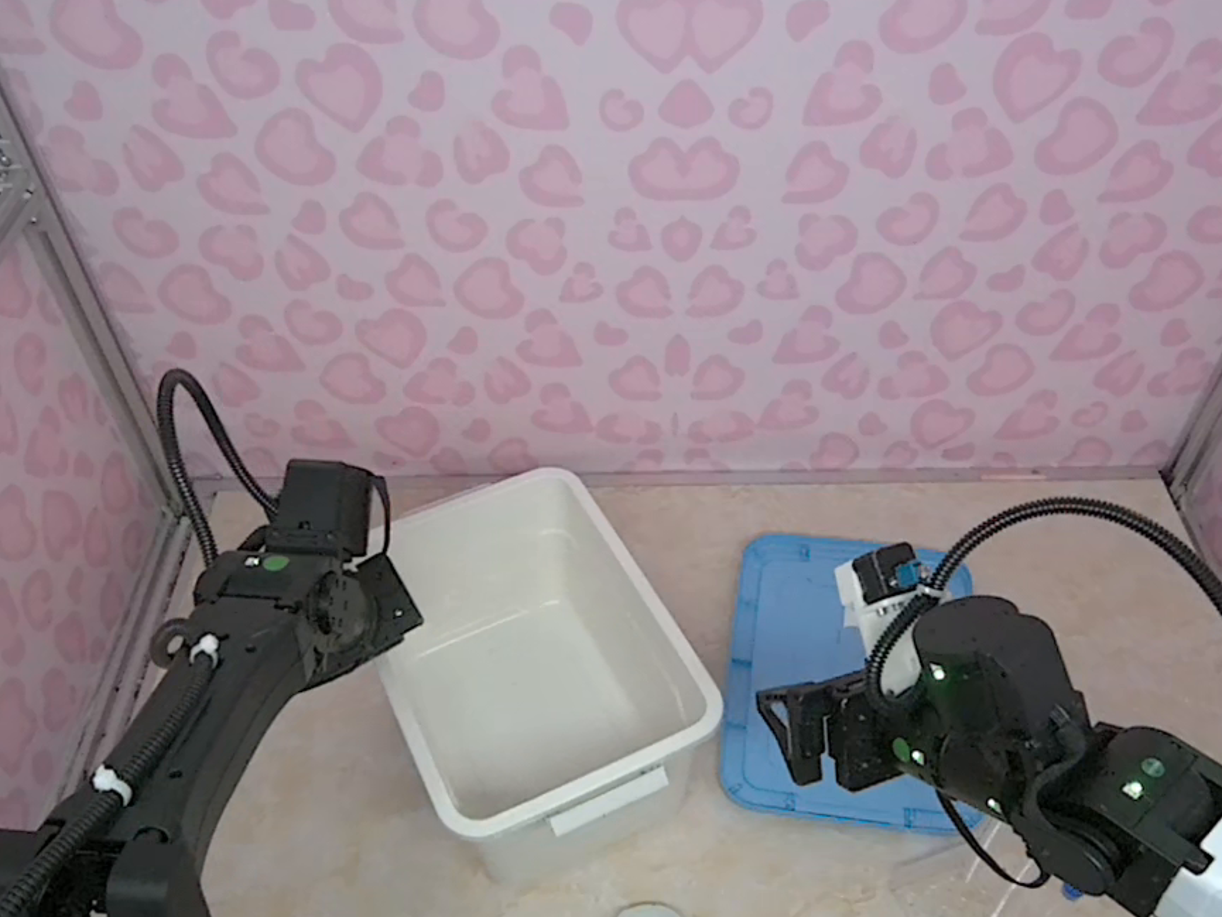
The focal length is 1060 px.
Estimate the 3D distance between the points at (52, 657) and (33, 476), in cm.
17.8
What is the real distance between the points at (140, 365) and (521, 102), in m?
0.515
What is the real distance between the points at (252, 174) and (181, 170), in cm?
6.2
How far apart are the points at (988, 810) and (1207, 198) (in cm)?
73.1
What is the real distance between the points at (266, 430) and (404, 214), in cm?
33.7
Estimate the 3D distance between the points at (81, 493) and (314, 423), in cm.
25.2
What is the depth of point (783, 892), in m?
0.921
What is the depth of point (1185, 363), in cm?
115.0
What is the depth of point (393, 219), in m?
1.017
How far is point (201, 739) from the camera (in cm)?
52.0
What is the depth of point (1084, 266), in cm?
105.9
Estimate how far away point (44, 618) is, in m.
1.028
